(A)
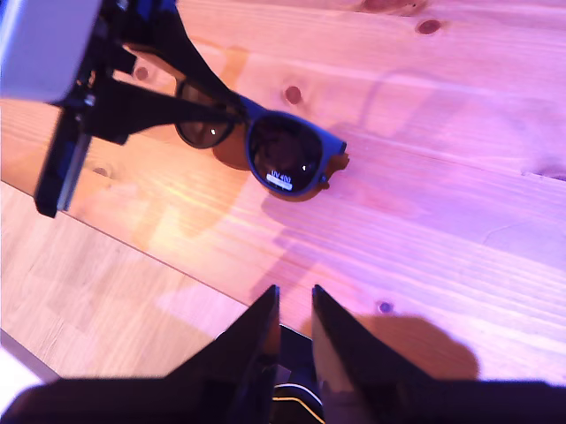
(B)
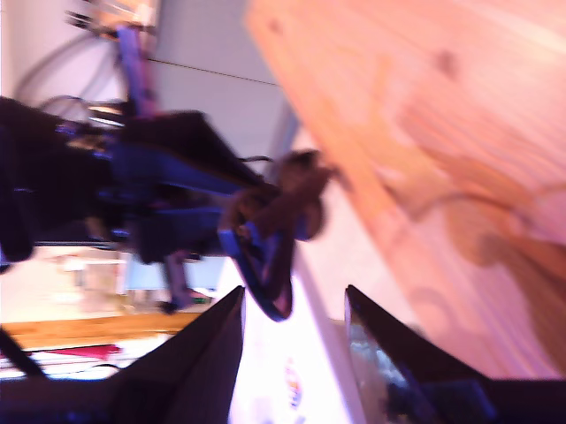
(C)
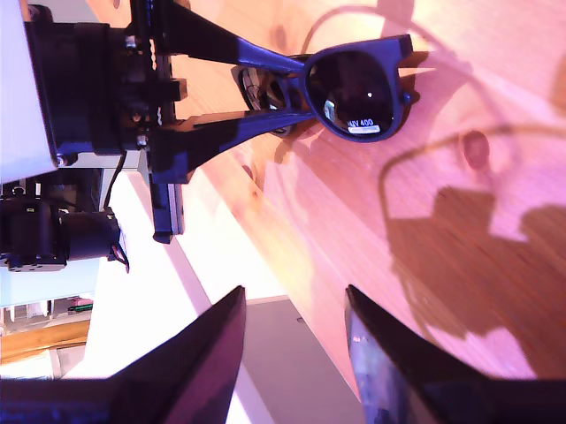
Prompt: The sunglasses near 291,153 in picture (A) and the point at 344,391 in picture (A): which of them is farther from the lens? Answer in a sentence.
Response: It would be the sunglasses near 291,153 in picture (A).

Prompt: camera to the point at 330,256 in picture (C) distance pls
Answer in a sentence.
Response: Its depth is about 24.3 cm.

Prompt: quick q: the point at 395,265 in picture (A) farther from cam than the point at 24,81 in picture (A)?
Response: Yes

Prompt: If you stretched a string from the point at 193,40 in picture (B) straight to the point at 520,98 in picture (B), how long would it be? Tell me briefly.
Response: 138.7 cm or so.

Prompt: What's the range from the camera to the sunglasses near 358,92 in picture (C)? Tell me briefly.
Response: 19.1 cm from the camera.

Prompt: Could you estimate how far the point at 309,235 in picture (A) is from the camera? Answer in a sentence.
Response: That's 25.6 cm.

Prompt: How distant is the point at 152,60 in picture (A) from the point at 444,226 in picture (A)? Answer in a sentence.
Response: The distance is about 19.0 cm.

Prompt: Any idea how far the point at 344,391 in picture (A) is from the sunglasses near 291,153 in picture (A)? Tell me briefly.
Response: 18.1 cm

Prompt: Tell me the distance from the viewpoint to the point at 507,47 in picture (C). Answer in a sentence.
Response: The point at 507,47 in picture (C) sits about 15.7 cm away.

